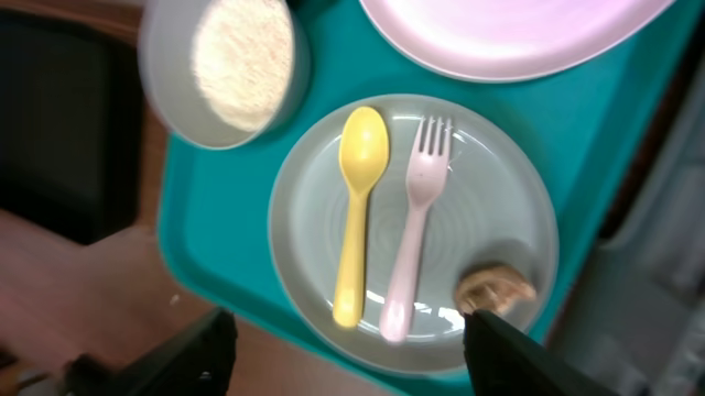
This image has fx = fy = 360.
Order point <560, 40> and point <311, 308> by distance to the camera: which is closest?
That's point <560, 40>.
how far away is point <530, 210> from the camera in this shot
In cm, please.
Roughly 21.2 centimetres.
Does the gap between the lens and point <351, 80> exceed 20 centimetres?
Yes
how far is it point <84, 326> to point <77, 165>
In cm, please.
I get 18.2 centimetres.
